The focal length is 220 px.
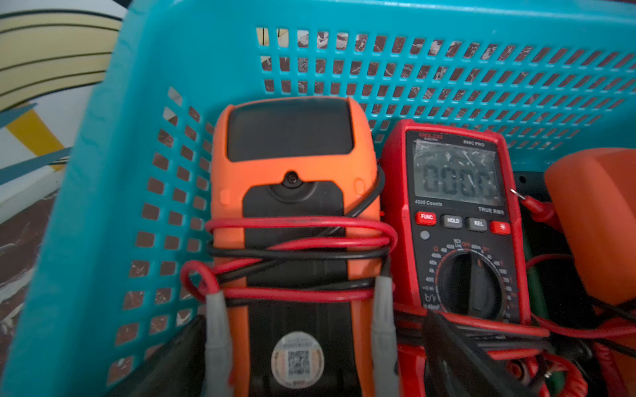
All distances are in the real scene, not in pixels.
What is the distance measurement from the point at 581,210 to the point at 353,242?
133 millimetres

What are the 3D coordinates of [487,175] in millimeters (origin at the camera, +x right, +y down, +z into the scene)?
(112, -13, 147)

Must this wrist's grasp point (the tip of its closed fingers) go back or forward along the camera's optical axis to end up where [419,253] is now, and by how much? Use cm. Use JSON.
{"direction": "forward", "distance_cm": 3.3}

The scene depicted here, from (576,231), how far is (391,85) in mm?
130

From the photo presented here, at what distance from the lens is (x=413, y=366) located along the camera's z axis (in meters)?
0.108

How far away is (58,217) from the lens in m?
0.072

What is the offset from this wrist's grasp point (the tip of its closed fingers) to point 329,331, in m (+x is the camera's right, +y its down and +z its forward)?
(0.005, -0.001, -0.007)

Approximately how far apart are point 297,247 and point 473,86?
0.496 ft

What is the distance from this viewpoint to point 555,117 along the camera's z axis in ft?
0.552

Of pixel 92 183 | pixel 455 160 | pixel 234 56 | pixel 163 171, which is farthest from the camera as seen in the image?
pixel 455 160

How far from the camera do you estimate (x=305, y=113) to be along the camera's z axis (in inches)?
4.01

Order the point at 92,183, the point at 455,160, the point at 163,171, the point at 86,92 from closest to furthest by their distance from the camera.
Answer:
1. the point at 92,183
2. the point at 163,171
3. the point at 455,160
4. the point at 86,92

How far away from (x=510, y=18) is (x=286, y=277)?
6.36 inches

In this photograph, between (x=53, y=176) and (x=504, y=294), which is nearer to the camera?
(x=504, y=294)

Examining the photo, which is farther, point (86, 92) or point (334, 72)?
point (86, 92)

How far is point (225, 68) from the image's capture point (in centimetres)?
12.4

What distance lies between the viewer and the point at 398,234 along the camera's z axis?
0.134 meters

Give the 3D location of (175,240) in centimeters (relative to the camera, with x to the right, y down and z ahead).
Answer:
(-6.8, 1.9, 10.7)

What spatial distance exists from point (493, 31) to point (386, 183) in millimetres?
93

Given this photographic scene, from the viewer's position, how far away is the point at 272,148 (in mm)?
96

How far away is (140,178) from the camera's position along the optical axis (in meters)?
0.088

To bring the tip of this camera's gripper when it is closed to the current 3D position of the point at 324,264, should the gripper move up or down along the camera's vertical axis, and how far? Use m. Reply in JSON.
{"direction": "up", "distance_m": 0.025}

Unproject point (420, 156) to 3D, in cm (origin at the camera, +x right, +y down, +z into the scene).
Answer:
(6.8, -2.5, 14.6)

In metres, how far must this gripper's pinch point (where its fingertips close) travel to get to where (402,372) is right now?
0.055

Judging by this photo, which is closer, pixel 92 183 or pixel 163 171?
pixel 92 183

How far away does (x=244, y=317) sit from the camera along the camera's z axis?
0.287 ft

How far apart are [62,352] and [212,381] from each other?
0.142ft
